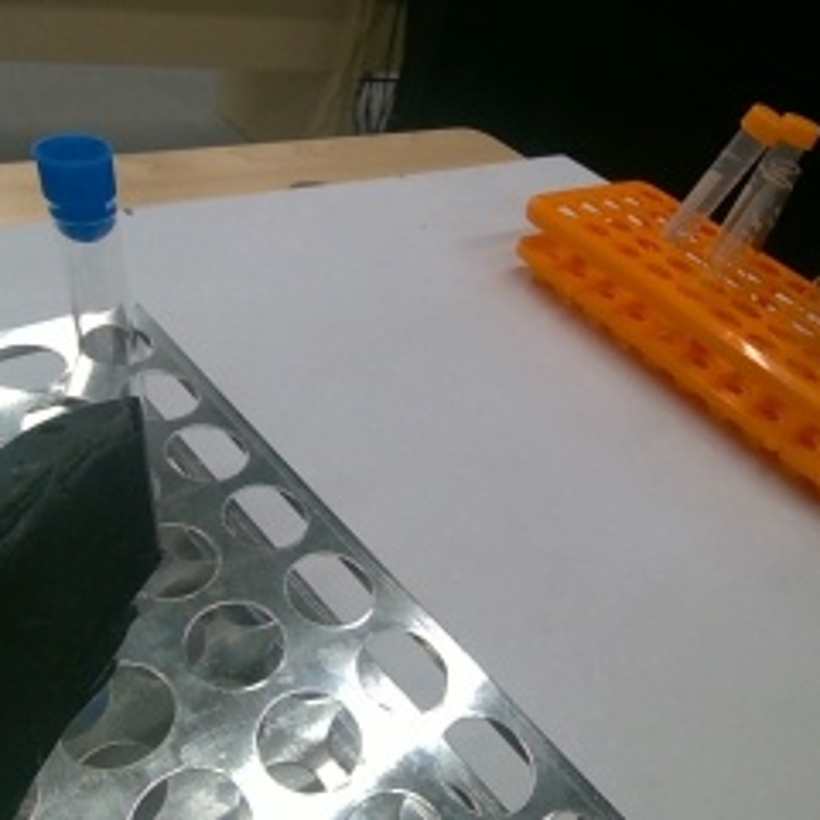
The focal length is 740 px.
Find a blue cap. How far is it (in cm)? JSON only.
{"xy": [70, 155], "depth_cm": 15.9}
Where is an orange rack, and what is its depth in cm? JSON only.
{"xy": [801, 370], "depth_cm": 35.8}
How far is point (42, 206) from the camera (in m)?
0.406
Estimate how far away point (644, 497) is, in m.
0.325
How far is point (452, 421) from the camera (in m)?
0.329
